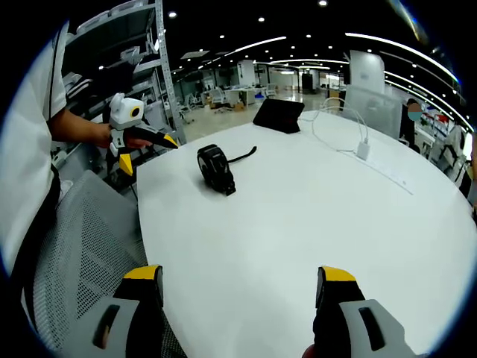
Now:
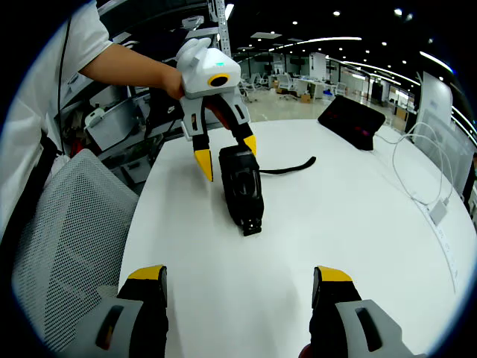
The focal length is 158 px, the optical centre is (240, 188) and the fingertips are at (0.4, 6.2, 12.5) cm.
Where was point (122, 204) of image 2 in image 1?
[125, 211]
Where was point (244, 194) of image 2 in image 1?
[220, 168]
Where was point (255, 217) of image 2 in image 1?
[229, 183]
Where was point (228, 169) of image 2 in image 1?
[207, 157]
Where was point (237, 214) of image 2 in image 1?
[218, 185]
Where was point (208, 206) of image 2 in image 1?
[196, 190]
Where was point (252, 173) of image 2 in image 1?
[222, 156]
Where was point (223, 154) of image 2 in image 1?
[200, 152]
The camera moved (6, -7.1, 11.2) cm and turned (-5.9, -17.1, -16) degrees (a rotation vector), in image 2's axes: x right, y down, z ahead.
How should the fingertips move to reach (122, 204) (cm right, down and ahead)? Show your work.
In image 1: (125, 211)
Lens distortion: significant, but it mostly cancels in the depth
Corrected for the turn = (125, 211) rotated by (5.9, 17.1, 16) degrees = (186, 171)
Disparity in x = 186 - 122 = 64 px
Pixels from centre = 186 - 240 = -54 px
Depth = (focal length * move right - pixels from centre * move ahead) / disparity = (158 * 6 - (-54) * 11.2) / 64 = (948 - (-604.8)) / 64 = 1552.8 / 64 = 24.3 cm
Right of the camera ≈ -22.9 cm
Down from the camera ≈ 3.1 cm
From the fingertips = (right, down, depth) - fingertips = (-22.9, 3.1, 24.3) - (0.4, 6.2, 12.5) = (-23.3, -3.1, 11.8) cm
Between the fingers? no
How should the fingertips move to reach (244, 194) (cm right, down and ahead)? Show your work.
In image 1: (220, 168)
Lens distortion: small
Corrected for the turn = (220, 168) rotated by (5.9, 17.1, 16) degrees = (276, 153)
Disparity in y = 153 - 194 = -41 px
Pixels from centre = 153 - 188 = -35 px
Depth = (focal length * move down - pixels from centre * move ahead) / disparity = (158 * (-7.1) - (-35) * 11.2) / (-41) = (-1121.8 - (-392)) / (-41) = -729.8 / (-41) = 17.8 cm
Right of the camera = (x - centre x) * depth / focal length = (244 - 240) * 17.8 / 158 = 0.5 cm
Down from the camera = (y - centre y) * depth / focal length = (194 - 188) * 17.8 / 158 = 0.7 cm
From the fingertips = (right, down, depth) - fingertips = (0.5, 0.7, 17.8) - (0.4, 6.2, 12.5) = (0.1, -5.5, 5.3) cm
Between the fingers? no
